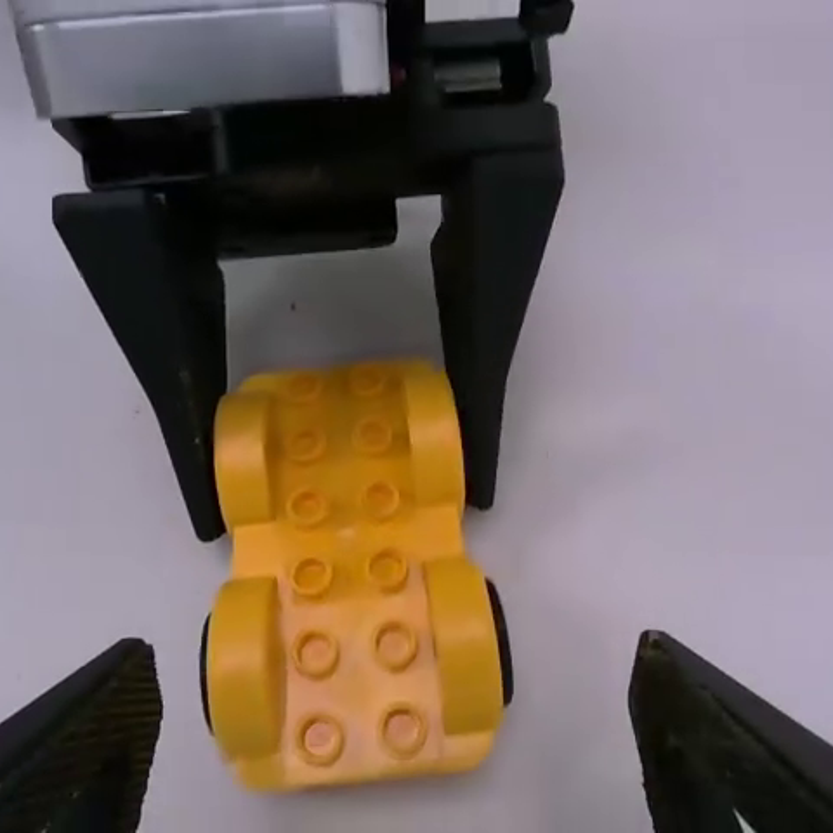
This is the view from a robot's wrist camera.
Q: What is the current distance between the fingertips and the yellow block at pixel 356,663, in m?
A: 0.040
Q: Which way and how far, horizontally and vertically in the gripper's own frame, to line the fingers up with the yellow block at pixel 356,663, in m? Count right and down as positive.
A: [-0.007, 0.027]
